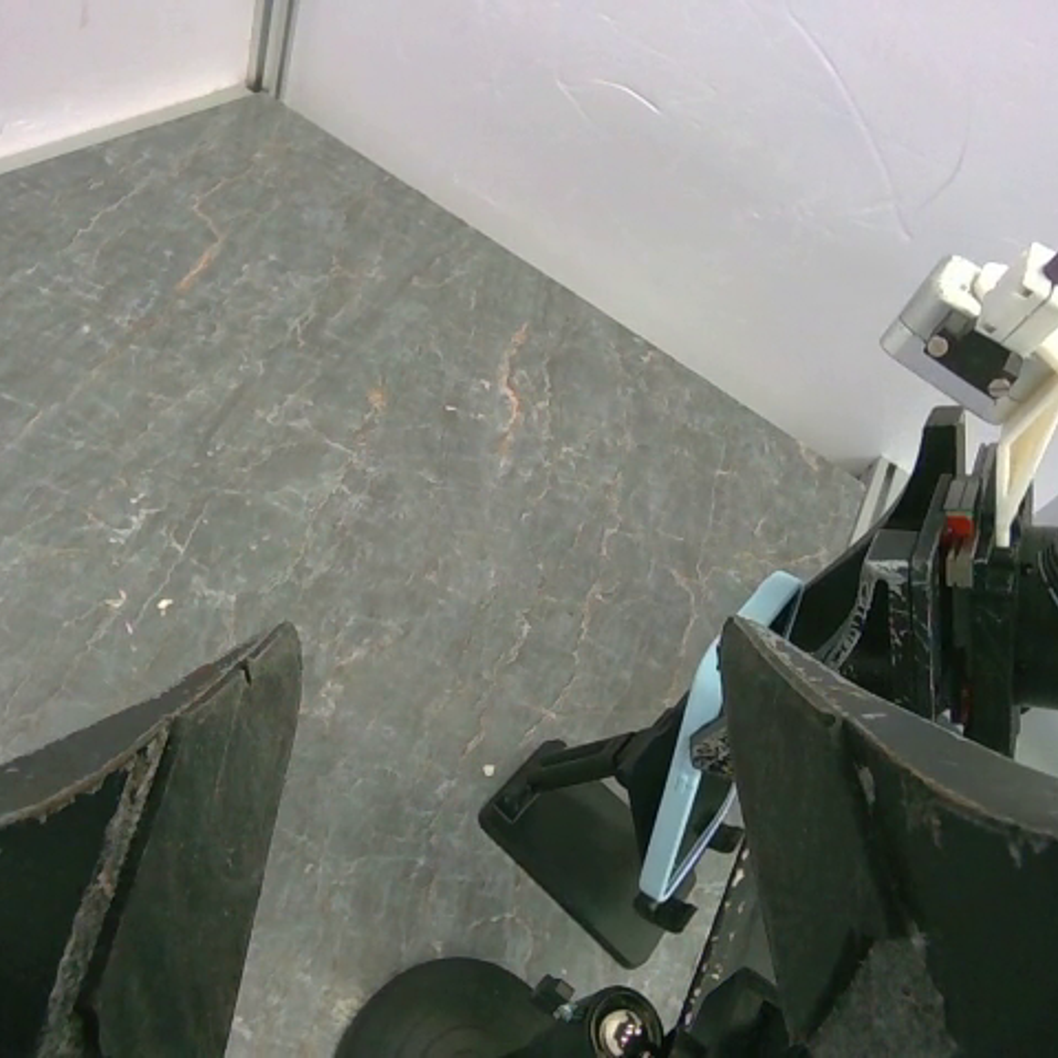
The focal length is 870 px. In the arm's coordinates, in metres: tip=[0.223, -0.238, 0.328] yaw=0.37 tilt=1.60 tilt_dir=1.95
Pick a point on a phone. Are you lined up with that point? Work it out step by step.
Phone: at (677, 799)
Spot straight below the gripper: (296, 1032)
Gap right in the picture ≈ 0.118 m
Gap up in the picture ≈ 0.057 m
Picture right, in the arm's axes = (cos(yaw), sin(yaw)) = (cos(0.37), sin(0.37)) = (0.932, 0.362)
Picture up, in the arm's axes = (-sin(yaw), cos(yaw)) = (-0.362, 0.932)
Move = gap right × picture right + gap up × picture up = 0.118 × (0.932, 0.362) + 0.057 × (-0.362, 0.932) = (0.089, 0.096) m
Target = tip + move = (0.223, -0.238) + (0.089, 0.096) = (0.312, -0.142) m
Distance to move = √(0.089² + 0.096²) = 0.131 m
Lined up (within 0.02 m)? 0.131 ≥ 0.02, so no
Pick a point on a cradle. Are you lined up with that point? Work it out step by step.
Cradle: at (605, 847)
Spot straight below the gripper: (296, 1032)
Gap right in the picture ≈ 0.152 m
Gap up in the picture ≈ 0.099 m
Picture right, in the arm's axes = (cos(yaw), sin(yaw)) = (cos(0.37), sin(0.37)) = (0.932, 0.362)
Picture up, in the arm's axes = (-sin(yaw), cos(yaw)) = (-0.362, 0.932)
Move = gap right × picture right + gap up × picture up = 0.152 × (0.932, 0.362) + 0.099 × (-0.362, 0.932) = (0.106, 0.147) m
Target = tip + move = (0.223, -0.238) + (0.106, 0.147) = (0.329, -0.091) m
Distance to move = √(0.106² + 0.147²) = 0.181 m
Lined up (within 0.02 m)? 0.181 ≥ 0.02, so no
